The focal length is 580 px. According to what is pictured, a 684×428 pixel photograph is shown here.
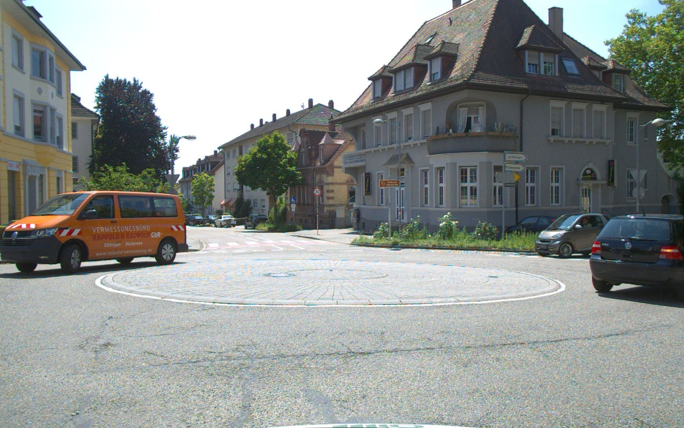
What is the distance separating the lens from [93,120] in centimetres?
5292

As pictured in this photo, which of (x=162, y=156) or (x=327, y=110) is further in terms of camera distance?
(x=327, y=110)

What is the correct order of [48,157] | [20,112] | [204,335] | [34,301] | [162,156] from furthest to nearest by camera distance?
[162,156], [48,157], [20,112], [34,301], [204,335]

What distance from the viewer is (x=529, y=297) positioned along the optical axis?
31.4ft

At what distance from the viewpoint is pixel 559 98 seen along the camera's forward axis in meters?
34.8

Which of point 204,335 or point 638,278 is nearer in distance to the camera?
point 204,335

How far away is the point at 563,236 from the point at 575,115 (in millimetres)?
17707

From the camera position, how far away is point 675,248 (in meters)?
9.57

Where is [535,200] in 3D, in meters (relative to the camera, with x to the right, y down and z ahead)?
(11.27, -0.57, 34.38)

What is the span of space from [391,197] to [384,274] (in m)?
25.7

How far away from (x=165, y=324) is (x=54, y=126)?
32.8 m

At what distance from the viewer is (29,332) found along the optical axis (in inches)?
279

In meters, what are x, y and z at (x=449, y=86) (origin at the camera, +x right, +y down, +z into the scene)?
(5.62, -6.53, 31.84)

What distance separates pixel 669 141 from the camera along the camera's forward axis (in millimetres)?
43468

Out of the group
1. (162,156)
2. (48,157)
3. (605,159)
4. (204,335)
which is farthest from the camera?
(162,156)

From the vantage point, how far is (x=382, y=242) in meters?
26.1

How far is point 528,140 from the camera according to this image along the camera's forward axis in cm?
3375

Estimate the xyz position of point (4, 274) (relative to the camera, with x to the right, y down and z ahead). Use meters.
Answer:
(-8.29, 1.46, 13.91)

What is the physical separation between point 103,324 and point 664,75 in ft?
149

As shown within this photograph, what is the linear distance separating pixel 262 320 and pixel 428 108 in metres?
29.2

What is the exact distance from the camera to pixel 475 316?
7.78 meters

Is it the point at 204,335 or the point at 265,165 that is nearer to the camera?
the point at 204,335

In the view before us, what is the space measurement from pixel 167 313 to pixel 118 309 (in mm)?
989
